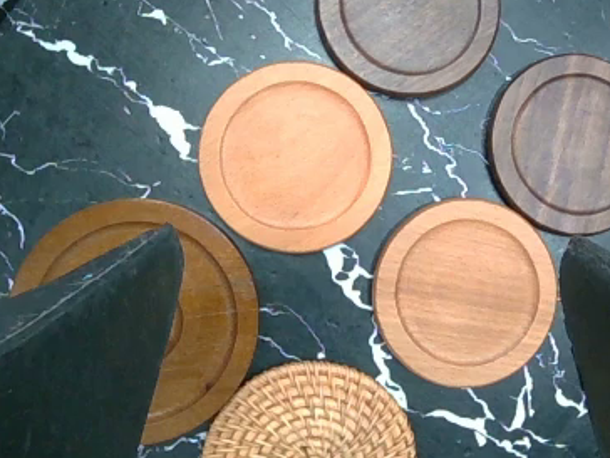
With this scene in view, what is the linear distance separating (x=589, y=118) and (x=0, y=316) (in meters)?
0.283

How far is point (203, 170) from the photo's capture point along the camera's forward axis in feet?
1.005

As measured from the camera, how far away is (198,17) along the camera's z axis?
310 mm

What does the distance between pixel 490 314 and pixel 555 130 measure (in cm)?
9.5

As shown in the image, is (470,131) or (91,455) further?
(470,131)

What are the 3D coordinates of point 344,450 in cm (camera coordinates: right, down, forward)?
(1.9, 10.2, 31.3)

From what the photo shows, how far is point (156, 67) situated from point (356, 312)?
0.487 ft

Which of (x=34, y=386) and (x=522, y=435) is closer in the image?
(x=34, y=386)

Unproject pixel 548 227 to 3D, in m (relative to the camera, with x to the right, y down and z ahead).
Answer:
(0.118, -0.001, 0.309)

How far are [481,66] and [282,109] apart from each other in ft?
0.329

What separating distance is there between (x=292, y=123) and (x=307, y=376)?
4.61 inches

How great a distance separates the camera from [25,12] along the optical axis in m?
0.310

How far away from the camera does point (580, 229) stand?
1.013ft

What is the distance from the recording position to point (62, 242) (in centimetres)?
30.4

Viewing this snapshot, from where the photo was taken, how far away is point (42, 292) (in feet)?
0.366

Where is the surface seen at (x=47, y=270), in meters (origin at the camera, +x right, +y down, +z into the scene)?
(-0.112, 0.018, 0.305)

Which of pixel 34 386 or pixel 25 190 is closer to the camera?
pixel 34 386

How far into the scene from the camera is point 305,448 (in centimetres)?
31.3

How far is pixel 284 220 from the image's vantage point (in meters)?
0.307

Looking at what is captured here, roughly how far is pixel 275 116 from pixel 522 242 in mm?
131

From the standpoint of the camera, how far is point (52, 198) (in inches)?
12.33
